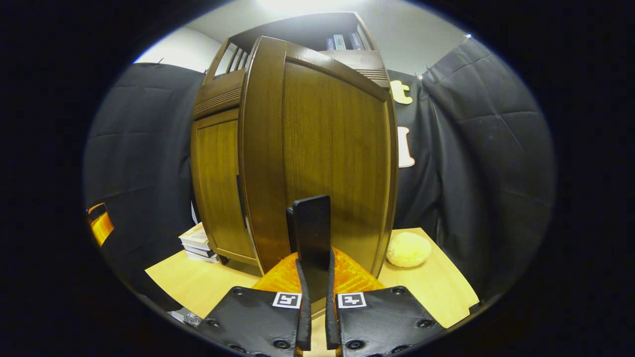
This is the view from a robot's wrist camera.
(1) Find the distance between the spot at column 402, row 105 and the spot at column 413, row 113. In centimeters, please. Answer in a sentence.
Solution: The straight-line distance between the spot at column 402, row 105 and the spot at column 413, row 113 is 10 centimeters.
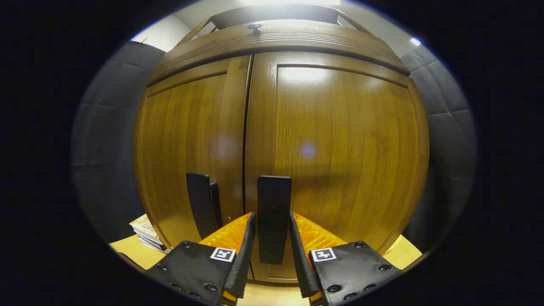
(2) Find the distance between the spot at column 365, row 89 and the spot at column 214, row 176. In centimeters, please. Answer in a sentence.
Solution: The straight-line distance between the spot at column 365, row 89 and the spot at column 214, row 176 is 24 centimeters.
